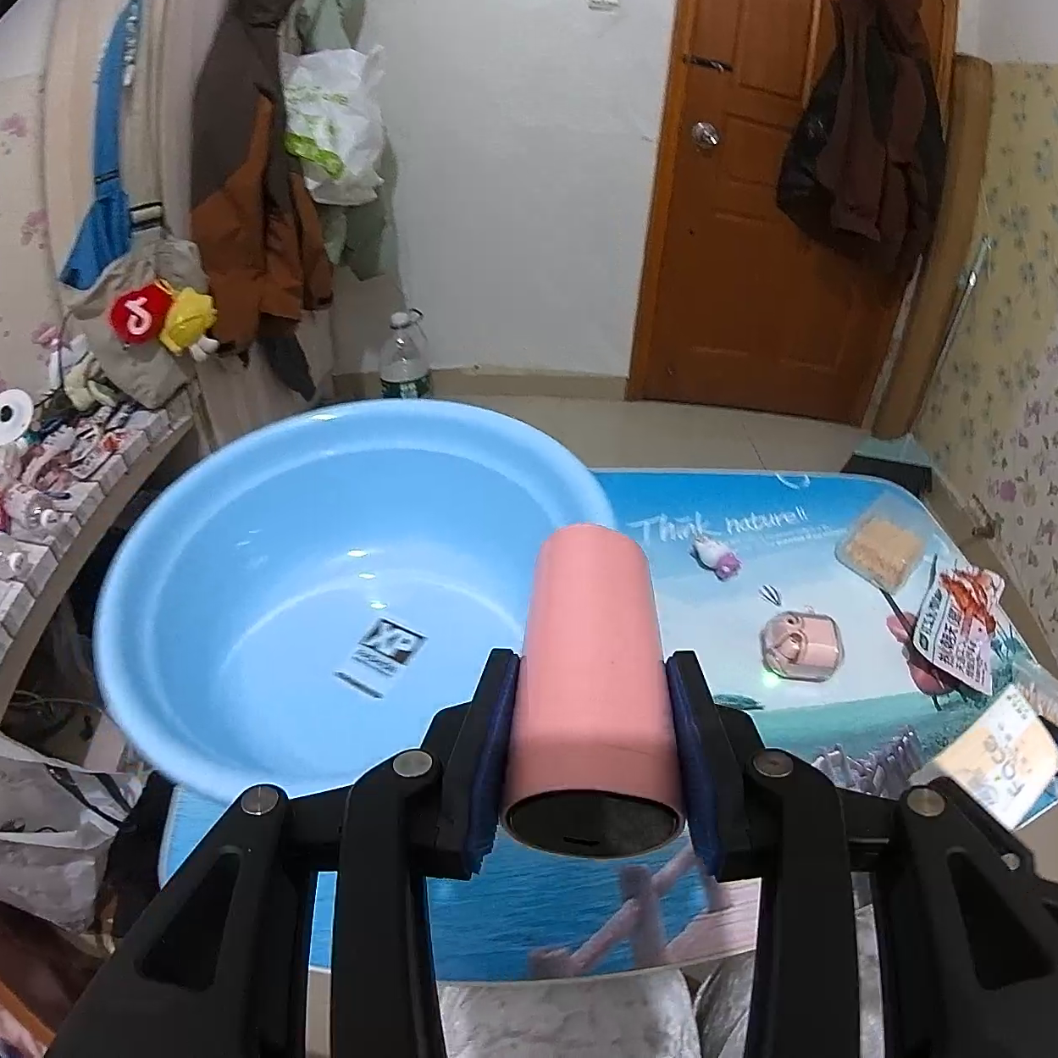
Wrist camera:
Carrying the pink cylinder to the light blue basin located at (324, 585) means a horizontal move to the left in the frame.
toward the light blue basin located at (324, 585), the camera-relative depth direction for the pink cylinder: farther
